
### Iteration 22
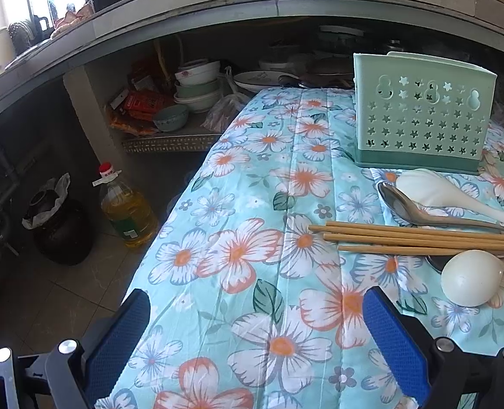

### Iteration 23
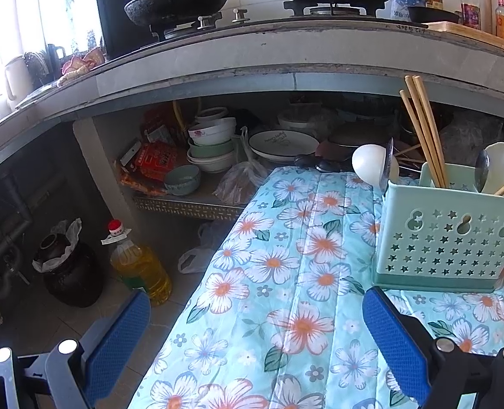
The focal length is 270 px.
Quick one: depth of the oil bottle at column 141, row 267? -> 79.7 centimeters.
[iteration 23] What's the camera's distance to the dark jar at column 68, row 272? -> 77.8 centimeters.
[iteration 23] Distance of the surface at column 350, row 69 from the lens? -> 32.1 centimeters.
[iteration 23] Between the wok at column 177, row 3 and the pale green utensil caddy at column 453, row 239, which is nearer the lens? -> The pale green utensil caddy.
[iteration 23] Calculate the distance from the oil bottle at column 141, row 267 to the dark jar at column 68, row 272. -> 30.5 centimeters.
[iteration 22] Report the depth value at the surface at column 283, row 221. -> 24.7 centimeters.
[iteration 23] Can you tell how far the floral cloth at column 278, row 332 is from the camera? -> 25.5 centimeters.
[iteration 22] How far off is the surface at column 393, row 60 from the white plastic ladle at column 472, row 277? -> 22.9 centimeters.
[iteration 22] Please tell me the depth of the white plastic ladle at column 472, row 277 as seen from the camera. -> 15.4 centimeters.
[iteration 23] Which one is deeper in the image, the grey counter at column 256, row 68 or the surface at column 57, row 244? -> The surface at column 57, row 244.
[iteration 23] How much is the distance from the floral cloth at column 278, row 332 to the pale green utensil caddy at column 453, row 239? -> 21.5 centimeters.
